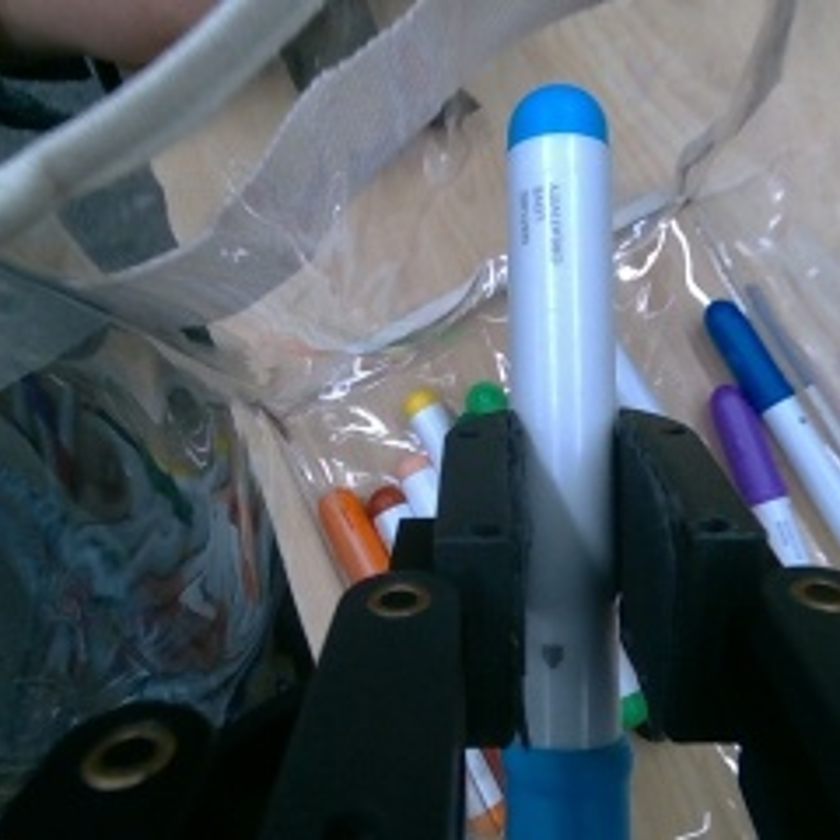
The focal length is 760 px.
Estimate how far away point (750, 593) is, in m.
0.075
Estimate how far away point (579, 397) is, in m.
0.108
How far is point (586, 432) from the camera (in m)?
0.108
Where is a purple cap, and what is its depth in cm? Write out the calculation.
Position in the image: (740, 428)
Opposite edges: (723, 385), (765, 500)
Apparent span = sqrt((765 - 723)^2 + (500 - 385)^2) = 122 px
True span: about 4.6 cm
Distance from the camera = focal length * true span / apparent span = 760 * 4.6 / 122 = 28.7 cm
